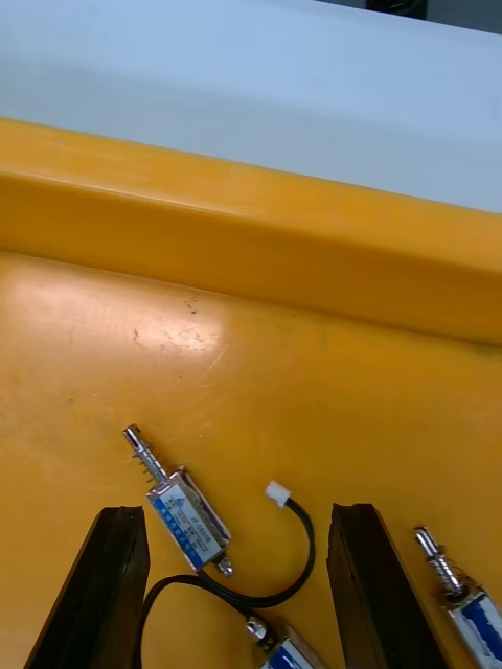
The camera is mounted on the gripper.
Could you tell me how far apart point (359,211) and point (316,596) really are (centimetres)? About 13.4 cm, straight-line.
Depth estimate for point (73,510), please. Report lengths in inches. Somewhere near 5.9 in.
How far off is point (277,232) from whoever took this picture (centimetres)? Somewhere near 10.3 cm.
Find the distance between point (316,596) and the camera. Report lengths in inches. Roughly 5.8 in.
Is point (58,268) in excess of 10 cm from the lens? Yep
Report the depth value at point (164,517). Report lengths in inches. Point (164,517) sits about 5.4 in away.
